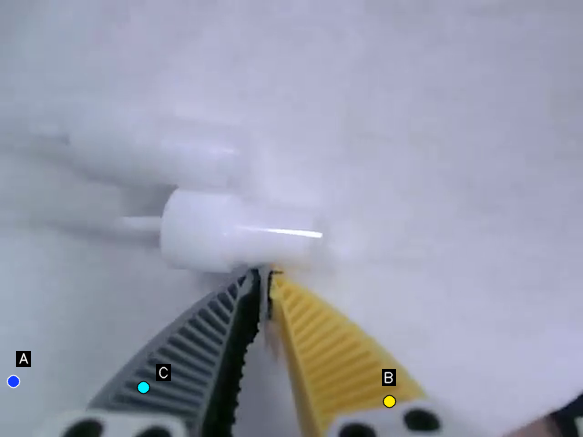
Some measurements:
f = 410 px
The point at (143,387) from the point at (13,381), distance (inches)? about 5.1 inches
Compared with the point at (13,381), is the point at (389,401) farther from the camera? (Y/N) N
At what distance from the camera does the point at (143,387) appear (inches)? about 3.4 inches
